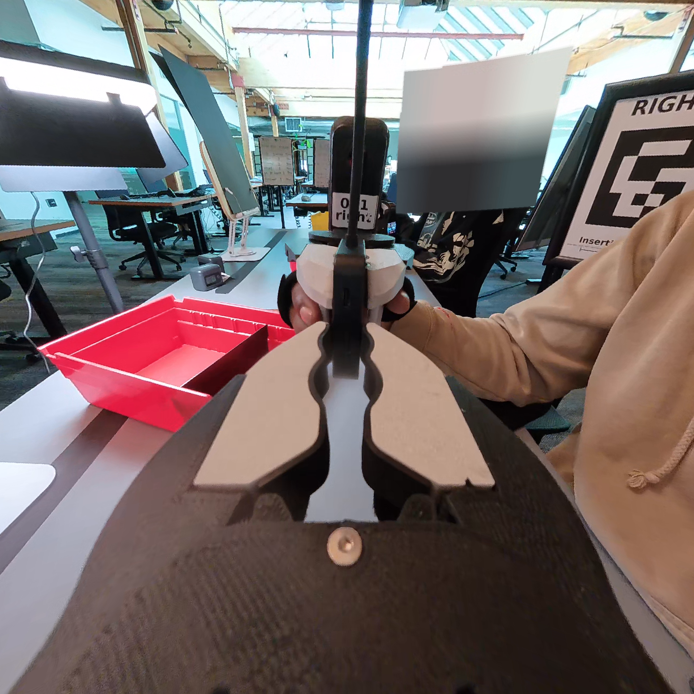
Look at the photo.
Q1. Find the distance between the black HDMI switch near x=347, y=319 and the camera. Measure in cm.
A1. 12.6 cm

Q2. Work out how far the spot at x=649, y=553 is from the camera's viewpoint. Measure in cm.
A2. 24.4 cm

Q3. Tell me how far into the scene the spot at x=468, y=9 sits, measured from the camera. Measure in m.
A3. 4.382 m

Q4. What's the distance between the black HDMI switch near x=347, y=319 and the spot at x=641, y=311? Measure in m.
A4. 0.327 m

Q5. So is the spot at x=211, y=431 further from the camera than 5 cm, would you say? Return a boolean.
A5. true

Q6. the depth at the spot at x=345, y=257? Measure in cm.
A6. 11.9 cm

